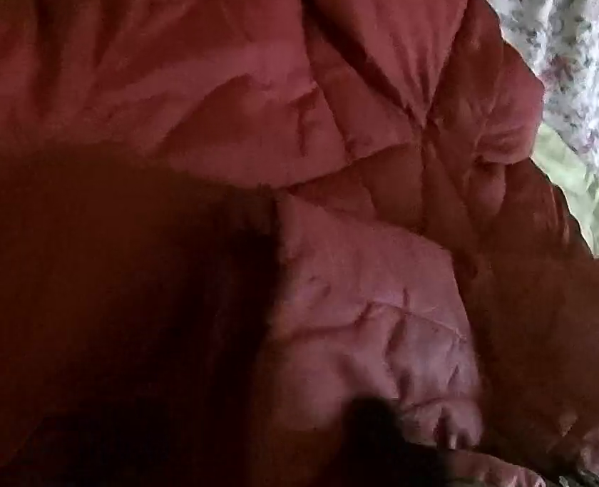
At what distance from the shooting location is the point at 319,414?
0.373ft

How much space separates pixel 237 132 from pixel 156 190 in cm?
4.1

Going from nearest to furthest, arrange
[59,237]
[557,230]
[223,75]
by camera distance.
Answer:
1. [59,237]
2. [223,75]
3. [557,230]

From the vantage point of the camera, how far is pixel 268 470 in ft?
0.346

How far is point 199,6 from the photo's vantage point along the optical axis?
148 mm

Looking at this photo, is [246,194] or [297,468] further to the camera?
[246,194]

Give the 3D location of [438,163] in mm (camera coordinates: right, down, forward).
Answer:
(77, -45, 234)

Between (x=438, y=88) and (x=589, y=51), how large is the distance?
28.3 centimetres

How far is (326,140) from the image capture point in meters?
0.182

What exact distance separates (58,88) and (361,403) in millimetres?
129

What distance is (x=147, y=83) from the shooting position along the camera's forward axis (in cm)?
13.0

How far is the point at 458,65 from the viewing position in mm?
243

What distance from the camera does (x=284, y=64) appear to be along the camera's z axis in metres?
0.173

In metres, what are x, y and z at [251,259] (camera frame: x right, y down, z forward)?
(-0.014, 0.005, 0.132)

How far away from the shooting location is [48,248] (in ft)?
0.323

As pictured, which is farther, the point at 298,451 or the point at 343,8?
the point at 343,8

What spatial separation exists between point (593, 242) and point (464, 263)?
392 mm

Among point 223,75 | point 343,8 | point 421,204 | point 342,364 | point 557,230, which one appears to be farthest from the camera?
point 557,230

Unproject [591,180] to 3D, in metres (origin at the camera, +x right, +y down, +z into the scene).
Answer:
(0.425, -0.103, 0.534)

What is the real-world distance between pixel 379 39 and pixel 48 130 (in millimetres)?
163

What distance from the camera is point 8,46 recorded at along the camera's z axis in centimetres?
10.2

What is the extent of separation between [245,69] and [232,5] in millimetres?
31

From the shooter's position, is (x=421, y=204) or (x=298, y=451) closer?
(x=298, y=451)
